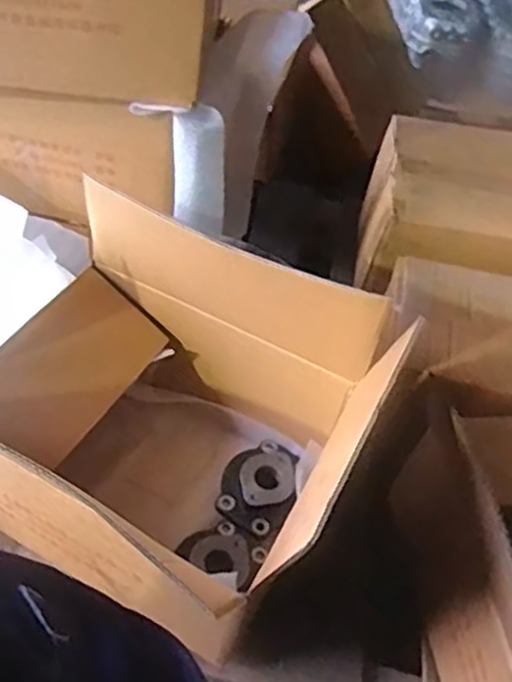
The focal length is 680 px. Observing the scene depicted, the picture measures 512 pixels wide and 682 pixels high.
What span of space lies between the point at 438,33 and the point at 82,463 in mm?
1278

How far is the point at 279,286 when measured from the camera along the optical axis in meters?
0.76

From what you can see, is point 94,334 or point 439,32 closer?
point 94,334

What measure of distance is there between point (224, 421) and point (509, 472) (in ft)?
1.15

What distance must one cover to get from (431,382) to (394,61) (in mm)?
1019

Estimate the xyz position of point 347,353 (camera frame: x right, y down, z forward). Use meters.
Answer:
(0.095, 0.014, 0.742)

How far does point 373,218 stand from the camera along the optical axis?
109.2 cm

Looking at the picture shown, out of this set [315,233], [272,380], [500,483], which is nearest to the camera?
[500,483]

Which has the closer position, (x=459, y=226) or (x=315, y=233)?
(x=459, y=226)

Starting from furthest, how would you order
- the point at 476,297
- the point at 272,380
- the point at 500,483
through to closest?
the point at 476,297, the point at 272,380, the point at 500,483

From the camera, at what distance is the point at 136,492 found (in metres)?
0.86

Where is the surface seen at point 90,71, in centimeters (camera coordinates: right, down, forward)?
(-19.3, -31.4, 77.8)

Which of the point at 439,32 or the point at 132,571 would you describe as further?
the point at 439,32

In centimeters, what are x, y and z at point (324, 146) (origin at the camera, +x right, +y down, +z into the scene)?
(13.6, -40.0, 144.0)

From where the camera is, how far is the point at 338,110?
1.41 metres

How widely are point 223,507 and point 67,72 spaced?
0.55 metres

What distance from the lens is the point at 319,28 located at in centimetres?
148.2

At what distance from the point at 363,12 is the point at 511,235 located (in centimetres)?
74.8

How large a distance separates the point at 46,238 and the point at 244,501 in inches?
18.05

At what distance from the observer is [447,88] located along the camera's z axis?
5.355ft

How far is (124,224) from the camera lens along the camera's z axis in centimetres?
79.2

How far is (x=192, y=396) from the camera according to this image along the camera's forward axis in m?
0.94

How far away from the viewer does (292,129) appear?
139.9 cm
